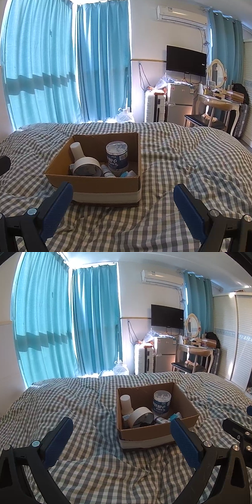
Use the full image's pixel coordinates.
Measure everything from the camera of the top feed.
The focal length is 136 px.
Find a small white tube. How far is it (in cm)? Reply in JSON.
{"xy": [108, 171], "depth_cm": 38.3}
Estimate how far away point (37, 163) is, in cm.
41.6
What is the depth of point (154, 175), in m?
0.392
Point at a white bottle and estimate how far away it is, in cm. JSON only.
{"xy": [77, 150], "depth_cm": 39.1}
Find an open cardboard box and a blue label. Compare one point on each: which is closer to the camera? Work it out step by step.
Open cardboard box: at (102, 183), depth ≈ 26.5 cm
Blue label: at (116, 158), depth ≈ 36.9 cm
Depths: 26.5 < 36.9
Closer to the camera: open cardboard box
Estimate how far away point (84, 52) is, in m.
1.852
